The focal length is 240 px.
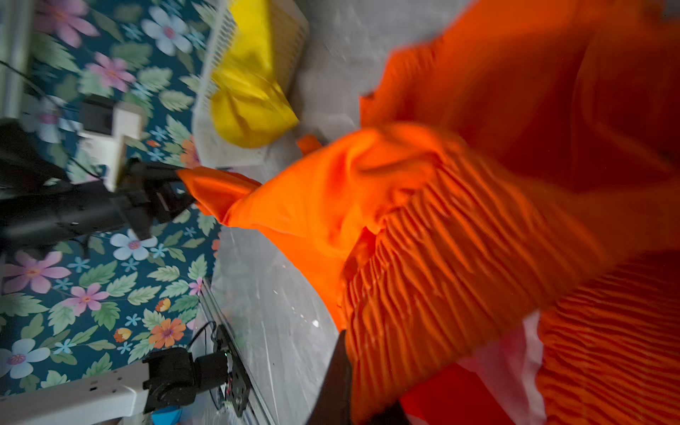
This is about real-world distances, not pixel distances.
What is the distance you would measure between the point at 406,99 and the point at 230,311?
59.2 centimetres

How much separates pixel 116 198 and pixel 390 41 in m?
0.361

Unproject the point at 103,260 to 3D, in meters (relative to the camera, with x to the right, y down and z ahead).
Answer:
(-0.631, 0.129, 0.594)

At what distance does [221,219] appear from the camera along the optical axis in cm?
30.3

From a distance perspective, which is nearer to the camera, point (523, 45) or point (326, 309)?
point (523, 45)

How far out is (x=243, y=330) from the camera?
1.679 feet

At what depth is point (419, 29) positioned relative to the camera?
0.270 metres

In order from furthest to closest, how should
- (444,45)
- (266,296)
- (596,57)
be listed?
(266,296) > (444,45) > (596,57)

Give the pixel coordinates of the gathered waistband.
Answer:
(441, 257)

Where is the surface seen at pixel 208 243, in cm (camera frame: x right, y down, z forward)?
(-46.1, 11.3, 74.4)

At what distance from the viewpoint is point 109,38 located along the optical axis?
20.35 inches

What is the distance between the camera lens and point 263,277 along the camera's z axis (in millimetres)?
474

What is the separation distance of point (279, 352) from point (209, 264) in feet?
1.612

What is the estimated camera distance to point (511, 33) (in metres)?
0.181

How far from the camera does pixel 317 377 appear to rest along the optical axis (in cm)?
33.2

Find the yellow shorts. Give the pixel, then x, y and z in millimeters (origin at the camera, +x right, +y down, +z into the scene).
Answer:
[250, 92], at (-156, -156, 353)

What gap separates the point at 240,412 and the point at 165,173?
17.44 inches

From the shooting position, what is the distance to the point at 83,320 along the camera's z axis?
590mm

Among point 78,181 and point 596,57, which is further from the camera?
point 78,181
